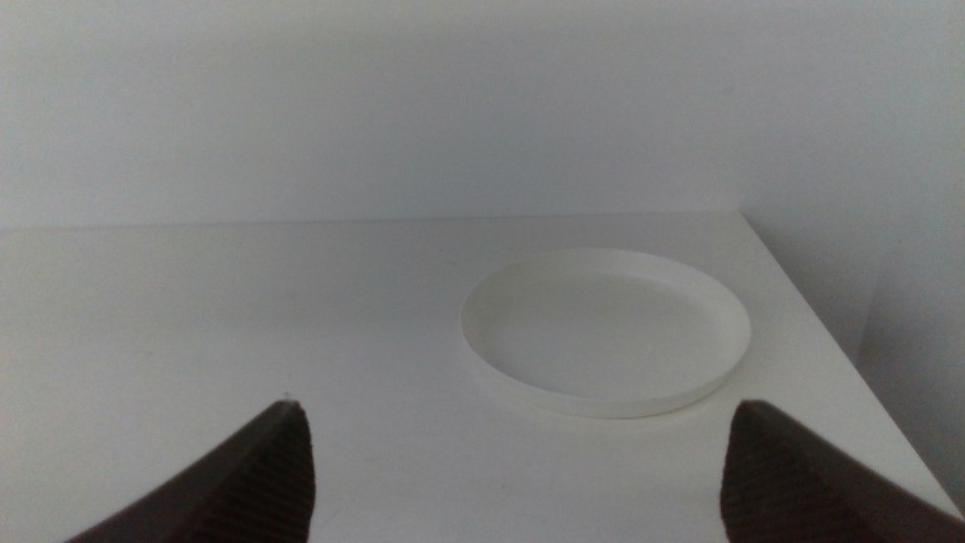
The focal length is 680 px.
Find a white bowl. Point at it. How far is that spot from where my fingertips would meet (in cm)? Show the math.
Where the fingertips would meet: at (520, 451), depth ≈ 11.9 cm
White bowl: at (606, 329), depth ≈ 46.4 cm
Forward = object depth - fingertip depth = 46.4 - 11.9 = 34.5 cm
Right of the fingertips ≈ 7.8 cm
Down from the fingertips ≈ 0.9 cm
Distance = sqrt(forward^2 + right^2 + down^2) = sqrt(34.5^2 + 7.8^2 + 0.9^2) = 35.4 cm
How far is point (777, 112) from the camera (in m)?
0.596
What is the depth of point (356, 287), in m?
0.534
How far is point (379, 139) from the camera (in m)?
0.621
